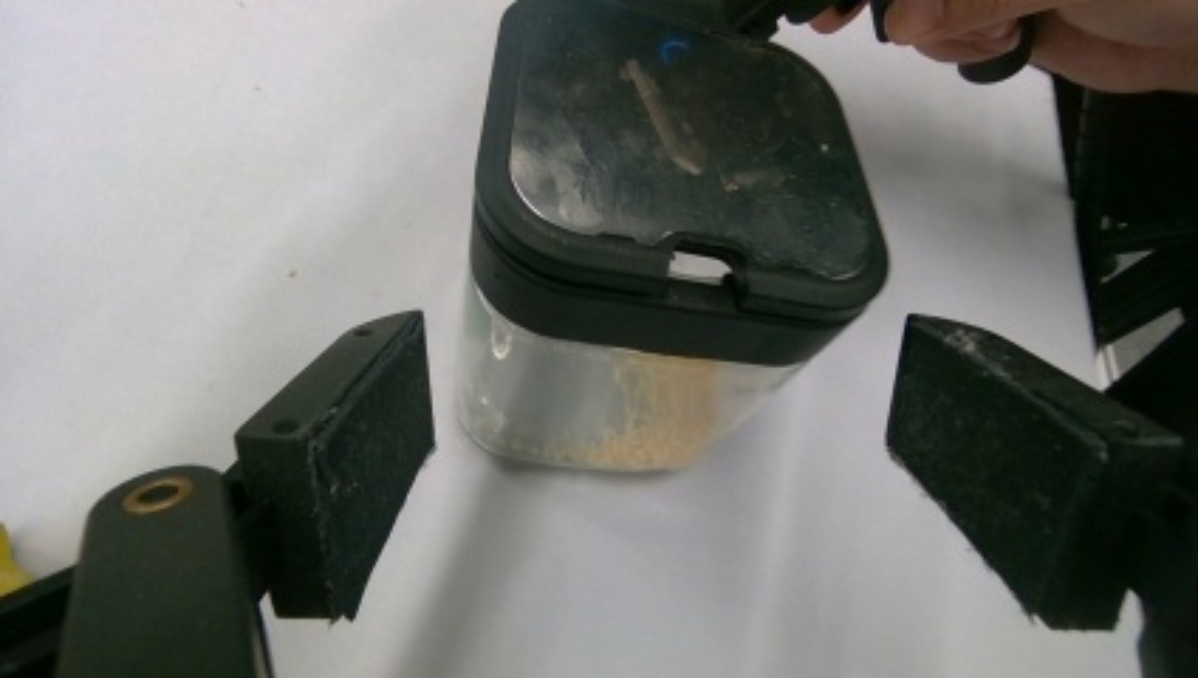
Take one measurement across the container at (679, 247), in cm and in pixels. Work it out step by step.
Real size ≈ 7.3 cm
Opposite edges: (474, 223), (884, 265)
Size in the image = √((884 - 474)² + (265 - 223)²) = 412 px
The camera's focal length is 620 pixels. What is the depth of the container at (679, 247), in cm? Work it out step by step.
Depth = focal length · real size / size in the image = 620 · 7.3 / 412 = 11.0 cm
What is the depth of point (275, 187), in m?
0.190
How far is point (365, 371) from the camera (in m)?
0.081
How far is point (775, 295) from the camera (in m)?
0.102
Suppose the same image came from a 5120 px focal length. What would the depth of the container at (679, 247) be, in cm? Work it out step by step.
Depth = focal length · real size / size in the image = 5120 · 7.3 / 412 = 90.7 cm
